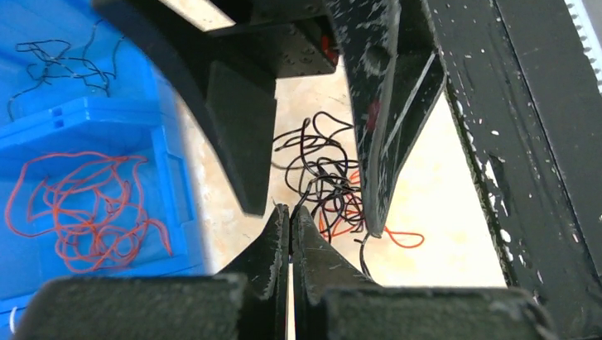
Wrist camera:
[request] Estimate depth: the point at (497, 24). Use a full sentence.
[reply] In this image, the depth of the point at (497, 24) is roughly 34.3 centimetres.
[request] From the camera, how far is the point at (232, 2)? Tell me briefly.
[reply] The point at (232, 2) sits 15.4 centimetres from the camera.
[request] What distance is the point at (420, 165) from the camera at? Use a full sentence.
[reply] In this image, the depth of the point at (420, 165) is roughly 34.9 centimetres.
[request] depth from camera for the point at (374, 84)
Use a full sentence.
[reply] The distance between the camera and the point at (374, 84) comes out to 11.6 centimetres.
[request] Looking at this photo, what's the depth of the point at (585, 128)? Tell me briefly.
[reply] The depth at the point at (585, 128) is 31.7 centimetres.
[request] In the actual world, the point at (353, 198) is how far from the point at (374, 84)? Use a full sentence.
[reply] Measured in 3D, the distance from the point at (353, 198) to the point at (374, 84) is 24.9 centimetres.
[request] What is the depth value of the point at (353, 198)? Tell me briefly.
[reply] The point at (353, 198) sits 35.7 centimetres from the camera.
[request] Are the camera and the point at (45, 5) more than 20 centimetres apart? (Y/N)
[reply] Y
